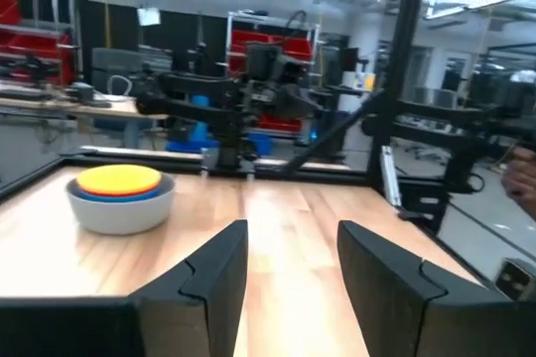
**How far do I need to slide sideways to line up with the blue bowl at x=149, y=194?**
Left: 0.189 m

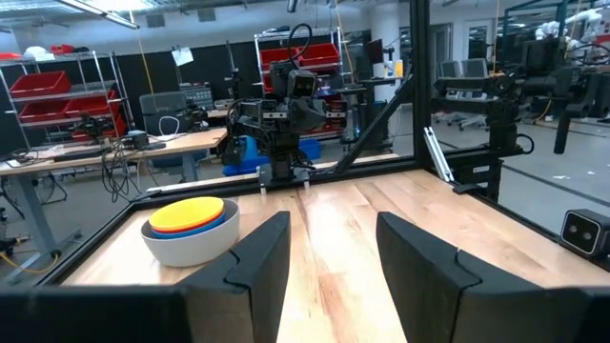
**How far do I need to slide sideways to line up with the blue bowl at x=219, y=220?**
Left: 0.156 m

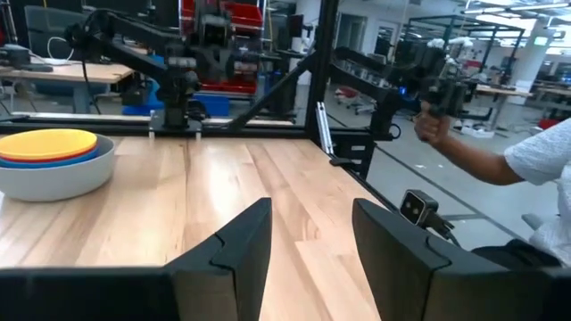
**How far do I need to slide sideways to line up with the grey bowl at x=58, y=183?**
Left: 0.330 m

